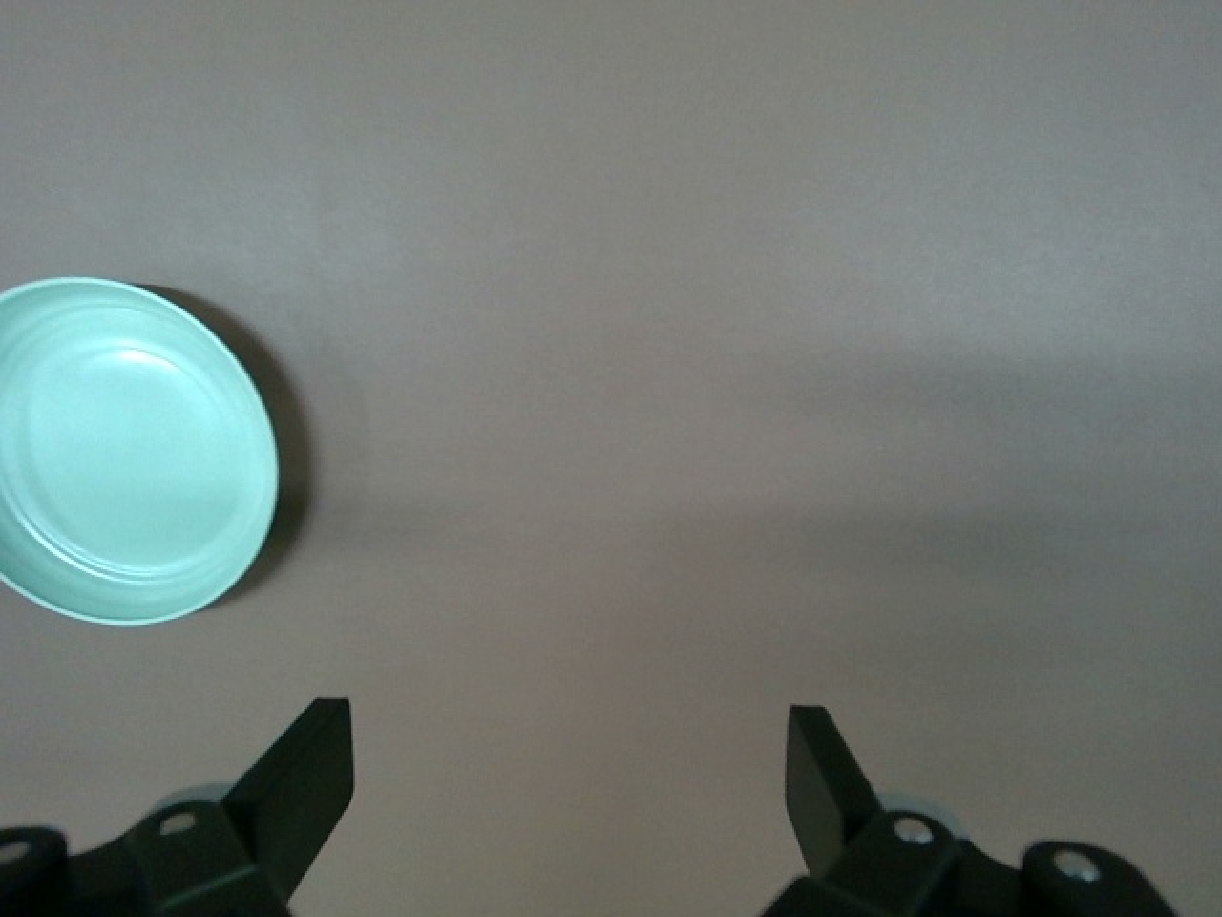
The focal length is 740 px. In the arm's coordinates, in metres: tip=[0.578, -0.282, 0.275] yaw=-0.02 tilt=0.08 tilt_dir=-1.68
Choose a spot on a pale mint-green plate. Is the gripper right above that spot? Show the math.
Pale mint-green plate: at (138, 444)
Spot straight below the gripper: (603, 495)
Error right in the picture ≈ -0.272 m
Error up in the picture ≈ 0.036 m
Picture right, in the arm's axes = (cos(yaw), sin(yaw)) = (cos(-0.02), sin(-0.02)) = (1.000, -0.020)
Picture up, in the arm's axes = (-sin(yaw), cos(yaw)) = (0.020, 1.000)
Move = error right * picture right + error up * picture up = -0.272 * (1.000, -0.020) + 0.036 * (0.020, 1.000) = (-0.271, 0.041) m
Target = tip + move = (0.578, -0.282) + (-0.271, 0.041) = (0.307, -0.241) m
Distance to move = sqrt((-0.271)^2 + 0.041^2) = 0.274 m
Lined up (within 0.02 m)? 0.274 >= 0.02, so no
